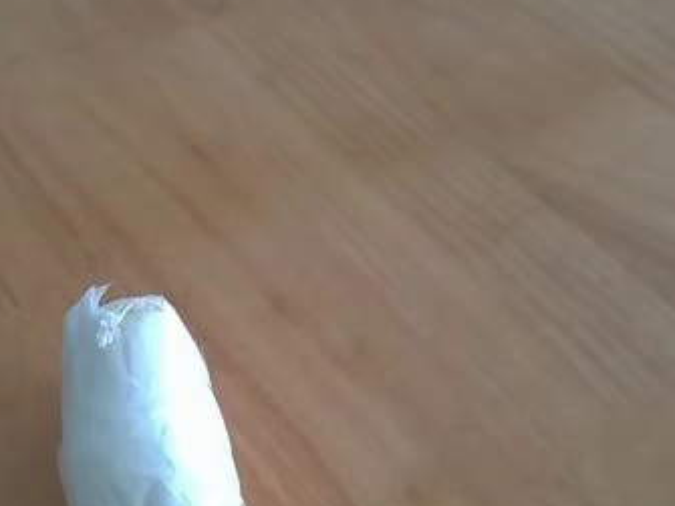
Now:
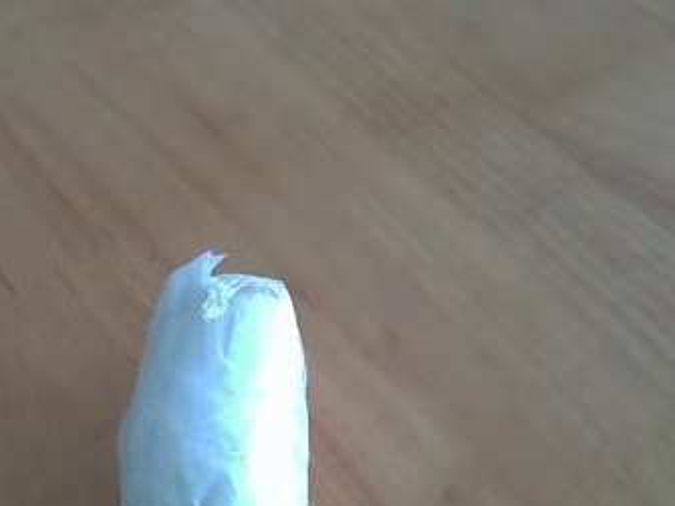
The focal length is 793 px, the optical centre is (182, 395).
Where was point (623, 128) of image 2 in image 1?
[576, 162]
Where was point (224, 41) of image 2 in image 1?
[213, 73]
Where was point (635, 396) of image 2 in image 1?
[580, 406]
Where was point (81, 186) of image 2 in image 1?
[79, 206]
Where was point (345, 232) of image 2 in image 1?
[322, 253]
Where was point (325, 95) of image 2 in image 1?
[306, 126]
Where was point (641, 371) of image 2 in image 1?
[586, 384]
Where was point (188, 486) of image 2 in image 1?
moved
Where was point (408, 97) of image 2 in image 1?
[381, 130]
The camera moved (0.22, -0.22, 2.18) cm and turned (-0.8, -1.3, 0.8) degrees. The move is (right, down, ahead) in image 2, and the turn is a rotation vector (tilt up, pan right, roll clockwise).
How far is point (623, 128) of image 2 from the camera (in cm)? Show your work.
Same point in image 1: (576, 162)
Lens distortion: small
Corrected for the turn = (576, 162) rotated by (0.8, 1.3, -0.8) degrees = (597, 141)
Disparity in x = 597 - 623 = -26 px
Pixels from centre = 597 - 182 = 415 px
Depth = (focal length · move right - pixels from centre · move ahead) / disparity = (793 · 0.22 - 415 · 2.18) / (-26) = (174.46 - 904.7) / (-26) = -730.24 / (-26) = 28.1 cm
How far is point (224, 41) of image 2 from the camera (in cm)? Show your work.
Same point in image 1: (213, 73)
Lens distortion: small
Corrected for the turn = (213, 73) rotated by (0.8, 1.3, -0.8) degrees = (227, 59)
Disparity in y = 59 - 41 = 18 px
Pixels from centre = 59 - 395 = -336 px
Depth = (focal length · move down - pixels from centre · move ahead) / disparity = (793 · (-0.22) - (-336) · 2.18) / 18 = (-174.46 - (-732.48)) / 18 = 558.02 / 18 = 31.0 cm
